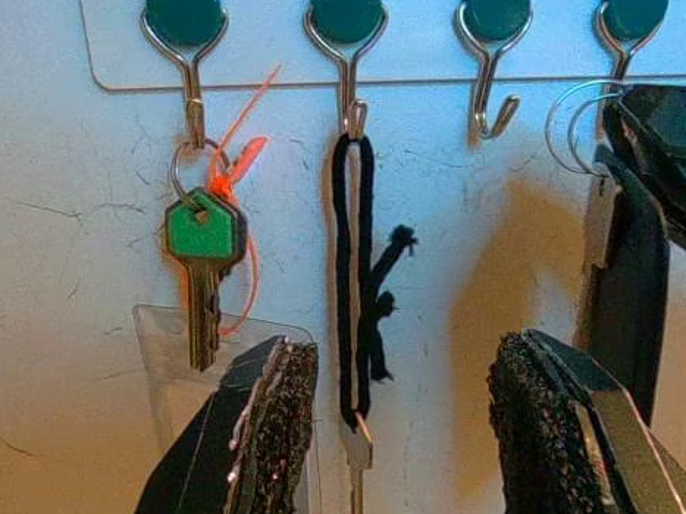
Please estimate how far point (x=516, y=454) lies from the green key located at (x=204, y=245).
0.075 m
Looking at this photo, is the green key located at (x=204, y=245) or point (x=516, y=454) farther from where the picture was taken?
the green key located at (x=204, y=245)
Find the real distance, not the image one, between point (x=444, y=168) and point (x=603, y=25).
0.046 m
Compare the depth of point (x=561, y=483) and point (x=391, y=241); which is closer to the camera?
point (x=561, y=483)
